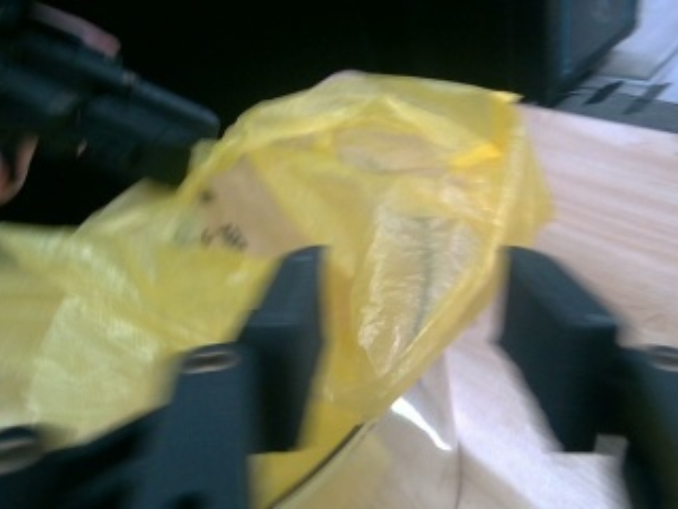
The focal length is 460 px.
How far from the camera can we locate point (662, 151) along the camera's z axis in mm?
354

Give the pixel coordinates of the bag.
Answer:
(373,160)

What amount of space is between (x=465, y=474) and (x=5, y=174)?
0.801 feet

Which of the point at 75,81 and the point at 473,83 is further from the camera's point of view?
the point at 473,83

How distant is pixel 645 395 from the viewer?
58 mm

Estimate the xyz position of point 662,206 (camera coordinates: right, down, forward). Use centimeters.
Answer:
(23.6, -3.5, 31.6)

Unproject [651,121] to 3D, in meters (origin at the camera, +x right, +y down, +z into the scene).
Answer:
(0.968, -0.411, 1.343)

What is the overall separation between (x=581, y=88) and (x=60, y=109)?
1776 millimetres

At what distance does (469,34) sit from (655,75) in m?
0.731

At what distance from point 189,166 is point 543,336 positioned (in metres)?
0.147

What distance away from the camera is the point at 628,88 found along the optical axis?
1496mm

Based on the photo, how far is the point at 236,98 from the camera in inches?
47.49

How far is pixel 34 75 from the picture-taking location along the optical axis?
193mm

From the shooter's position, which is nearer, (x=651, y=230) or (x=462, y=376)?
(x=462, y=376)

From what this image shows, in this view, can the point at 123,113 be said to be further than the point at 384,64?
No

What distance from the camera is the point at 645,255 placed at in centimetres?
29.3

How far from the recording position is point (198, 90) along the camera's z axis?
1131 millimetres

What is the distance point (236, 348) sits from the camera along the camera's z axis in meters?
0.070
